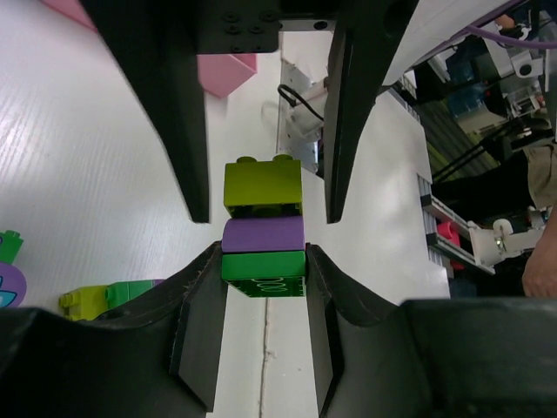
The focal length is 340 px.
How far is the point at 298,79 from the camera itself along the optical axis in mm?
623

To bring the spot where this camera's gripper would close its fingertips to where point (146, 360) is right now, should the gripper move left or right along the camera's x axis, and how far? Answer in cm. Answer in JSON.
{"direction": "left", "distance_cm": 1.6}

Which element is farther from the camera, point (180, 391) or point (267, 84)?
point (267, 84)

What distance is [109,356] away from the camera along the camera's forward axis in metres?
0.048

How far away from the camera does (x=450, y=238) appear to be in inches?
35.81

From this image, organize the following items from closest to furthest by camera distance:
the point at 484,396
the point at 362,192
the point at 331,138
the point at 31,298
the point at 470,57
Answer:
the point at 484,396
the point at 331,138
the point at 31,298
the point at 362,192
the point at 470,57

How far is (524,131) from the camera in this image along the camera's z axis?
9.958 feet

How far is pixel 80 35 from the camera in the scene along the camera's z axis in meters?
0.354

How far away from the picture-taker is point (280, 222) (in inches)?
5.37

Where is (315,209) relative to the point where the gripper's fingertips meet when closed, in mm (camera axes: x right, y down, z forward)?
(61, -18, 402)

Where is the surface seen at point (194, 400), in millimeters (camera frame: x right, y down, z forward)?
(-23, 50, 88)

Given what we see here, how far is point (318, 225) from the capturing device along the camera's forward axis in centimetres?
54.4

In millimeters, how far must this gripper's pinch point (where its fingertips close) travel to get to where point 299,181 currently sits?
35

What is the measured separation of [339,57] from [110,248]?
0.288 m

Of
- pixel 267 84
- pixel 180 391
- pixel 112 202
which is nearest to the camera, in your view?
pixel 180 391

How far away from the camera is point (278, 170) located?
0.456 feet

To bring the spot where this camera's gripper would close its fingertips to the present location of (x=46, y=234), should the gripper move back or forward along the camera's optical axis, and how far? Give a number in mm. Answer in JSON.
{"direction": "forward", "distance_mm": 134}

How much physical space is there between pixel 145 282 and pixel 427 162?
0.932 meters

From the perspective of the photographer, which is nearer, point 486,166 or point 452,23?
point 452,23

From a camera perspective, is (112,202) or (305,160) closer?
(112,202)

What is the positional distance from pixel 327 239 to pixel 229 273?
17.17 inches

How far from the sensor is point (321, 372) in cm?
9.1

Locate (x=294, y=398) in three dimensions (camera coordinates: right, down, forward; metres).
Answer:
(0.016, 0.232, 0.415)

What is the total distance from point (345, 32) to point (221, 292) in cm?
9.7

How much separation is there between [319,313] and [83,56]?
1.263ft

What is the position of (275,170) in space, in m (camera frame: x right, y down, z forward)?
(-0.003, -0.016, 0.139)

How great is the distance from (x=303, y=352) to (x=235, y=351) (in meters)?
0.108
